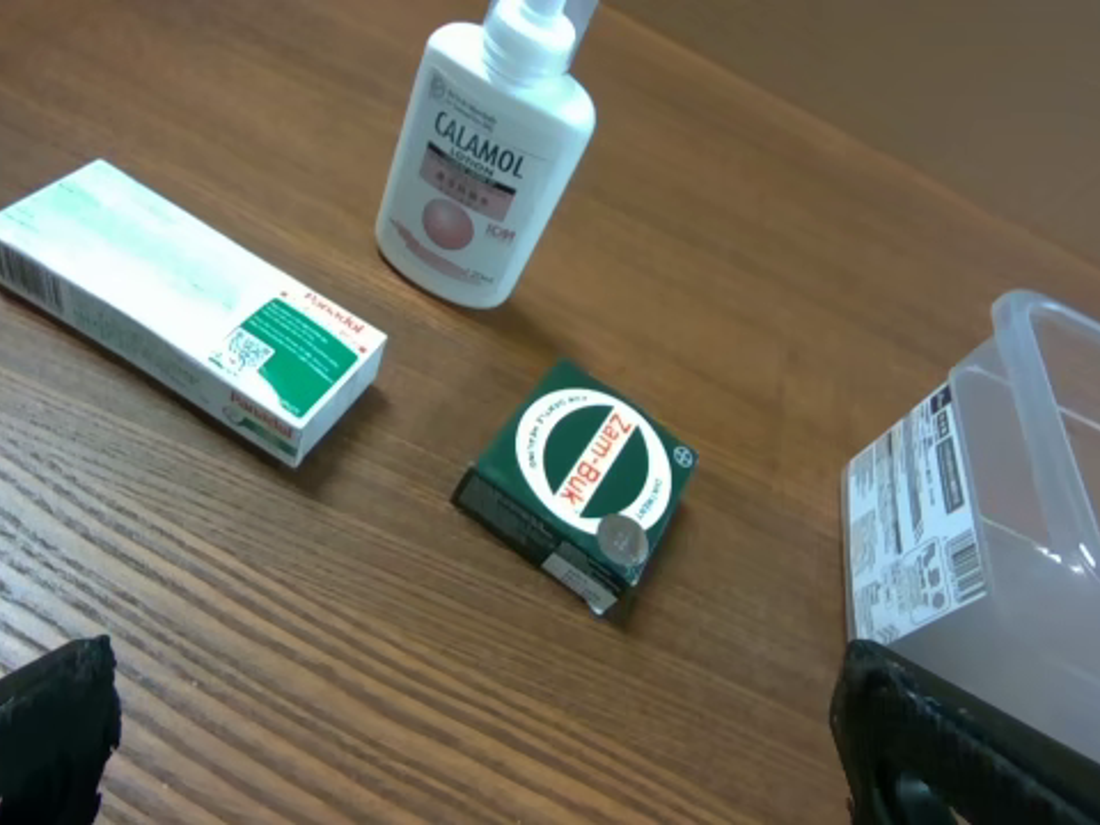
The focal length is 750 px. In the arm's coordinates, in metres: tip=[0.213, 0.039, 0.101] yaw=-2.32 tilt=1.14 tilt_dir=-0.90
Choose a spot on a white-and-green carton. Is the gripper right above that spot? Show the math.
White-and-green carton: at (99, 250)
Where the gripper would land: (325, 821)
Error right in the image: about -0.096 m
Error up in the image: about 0.149 m
Image right, in the arm's axes = (cos(yaw), sin(yaw)) = (cos(-2.32), sin(-2.32)) = (-0.681, -0.732)
Image up, in the arm's axes = (-sin(yaw), cos(yaw)) = (0.732, -0.681)
Move = error right * image right + error up * image up = -0.096 * (-0.681, -0.732) + 0.149 * (0.732, -0.681) = (0.174, -0.031) m
Target = tip + move = (0.213, 0.039) + (0.174, -0.031) = (0.387, 0.008) m
Length of the move = sqrt(0.174^2 + (-0.031)^2) = 0.177 m
Lined up (within 0.02 m)? 0.177 >= 0.02, so no
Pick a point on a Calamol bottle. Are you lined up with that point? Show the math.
Calamol bottle: at (503, 113)
Where the gripper would land: (325, 821)
Error right in the image: about 0.016 m
Error up in the image: about 0.191 m
Image right, in the arm's axes = (cos(yaw), sin(yaw)) = (cos(-2.32), sin(-2.32)) = (-0.681, -0.732)
Image up, in the arm's axes = (-sin(yaw), cos(yaw)) = (0.732, -0.681)
Move = error right * image right + error up * image up = 0.016 * (-0.681, -0.732) + 0.191 * (0.732, -0.681) = (0.129, -0.142) m
Target = tip + move = (0.213, 0.039) + (0.129, -0.142) = (0.342, -0.103) m
Length of the move = sqrt(0.129^2 + (-0.142)^2) = 0.192 m
Lined up (within 0.02 m)? 0.192 >= 0.02, so no
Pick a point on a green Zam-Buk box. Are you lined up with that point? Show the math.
Green Zam-Buk box: at (574, 484)
Where the gripper would land: (325, 821)
Error right in the image: about 0.062 m
Error up in the image: about 0.098 m
Image right, in the arm's axes = (cos(yaw), sin(yaw)) = (cos(-2.32), sin(-2.32)) = (-0.681, -0.732)
Image up, in the arm's axes = (-sin(yaw), cos(yaw)) = (0.732, -0.681)
Move = error right * image right + error up * image up = 0.062 * (-0.681, -0.732) + 0.098 * (0.732, -0.681) = (0.030, -0.112) m
Target = tip + move = (0.213, 0.039) + (0.030, -0.112) = (0.243, -0.073) m
Length of the move = sqrt(0.030^2 + (-0.112)^2) = 0.116 m
Lined up (within 0.02 m)? 0.116 >= 0.02, so no
